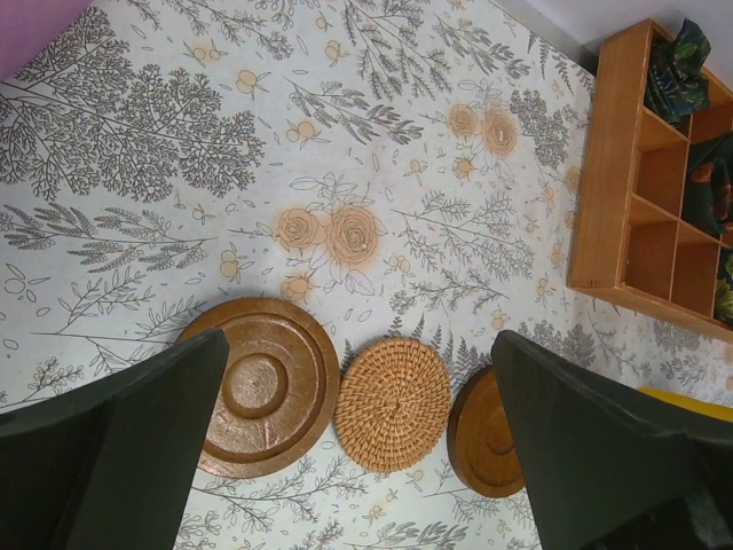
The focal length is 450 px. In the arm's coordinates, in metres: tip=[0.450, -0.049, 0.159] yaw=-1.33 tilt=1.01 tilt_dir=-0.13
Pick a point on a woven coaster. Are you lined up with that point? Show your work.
Woven coaster: pixel (393, 407)
Spot straight below the gripper: (248, 318)
Offset right in the picture ≈ 0.106 m
Offset up in the picture ≈ -0.066 m
Picture right, in the arm's axes = (cos(yaw), sin(yaw)) = (cos(-1.33), sin(-1.33)) = (0.238, -0.971)
Picture up, in the arm's axes = (-sin(yaw), cos(yaw)) = (0.971, 0.238)
Move = offset right × picture right + offset up × picture up = 0.106 × (0.238, -0.971) + (-0.066) × (0.971, 0.238) = (-0.039, -0.119) m
Goal = tip + move = (0.450, -0.049) + (-0.039, -0.119) = (0.411, -0.168) m
Distance to move = √((-0.039)² + (-0.119)²) = 0.125 m
Lined up (within 0.02 m)? 0.125 ≥ 0.02, so no
